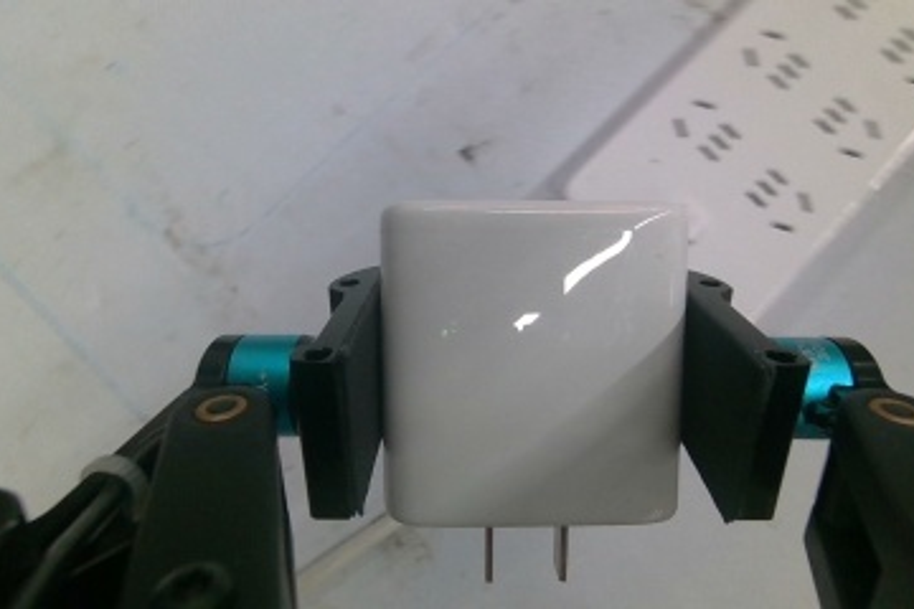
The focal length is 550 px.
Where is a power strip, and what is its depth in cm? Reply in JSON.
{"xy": [775, 133], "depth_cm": 21.1}
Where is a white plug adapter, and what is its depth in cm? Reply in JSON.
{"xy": [531, 285], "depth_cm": 8.5}
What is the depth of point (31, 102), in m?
0.23
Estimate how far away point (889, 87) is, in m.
0.21
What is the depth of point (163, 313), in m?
0.22
